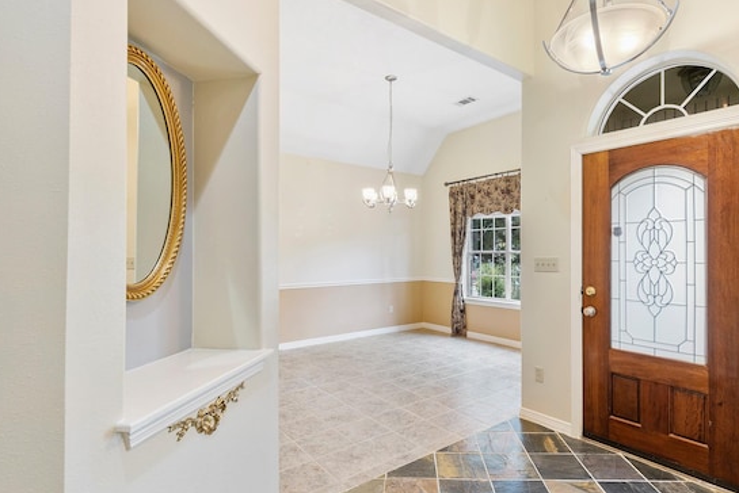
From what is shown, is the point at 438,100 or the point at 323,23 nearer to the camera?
the point at 323,23

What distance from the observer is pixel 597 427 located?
2.70 m

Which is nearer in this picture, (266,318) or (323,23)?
(266,318)

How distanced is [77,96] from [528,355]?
3.16 m

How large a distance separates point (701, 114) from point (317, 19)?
292 cm

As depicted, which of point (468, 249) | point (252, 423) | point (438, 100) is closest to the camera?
point (252, 423)

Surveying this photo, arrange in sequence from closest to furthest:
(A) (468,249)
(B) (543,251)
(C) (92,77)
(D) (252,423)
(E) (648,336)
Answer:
(C) (92,77), (D) (252,423), (E) (648,336), (B) (543,251), (A) (468,249)

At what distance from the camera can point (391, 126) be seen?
5979 mm

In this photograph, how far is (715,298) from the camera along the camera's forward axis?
2.15 meters

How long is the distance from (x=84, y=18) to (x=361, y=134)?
520cm

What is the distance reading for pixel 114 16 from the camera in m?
1.00

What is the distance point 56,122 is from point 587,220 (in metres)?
2.88

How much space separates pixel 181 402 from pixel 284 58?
381cm

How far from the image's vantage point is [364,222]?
651cm

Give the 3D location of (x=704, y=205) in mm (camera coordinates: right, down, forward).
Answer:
(1958, -241, 2197)

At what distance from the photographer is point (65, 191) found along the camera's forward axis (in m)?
0.87

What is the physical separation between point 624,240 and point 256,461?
8.30 feet

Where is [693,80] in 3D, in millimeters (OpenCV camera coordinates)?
(2013, -1030, 2331)

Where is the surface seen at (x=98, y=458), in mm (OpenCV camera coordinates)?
(-624, 491, 963)

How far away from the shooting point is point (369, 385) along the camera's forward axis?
416cm

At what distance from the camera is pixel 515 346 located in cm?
554

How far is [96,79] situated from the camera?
0.96m
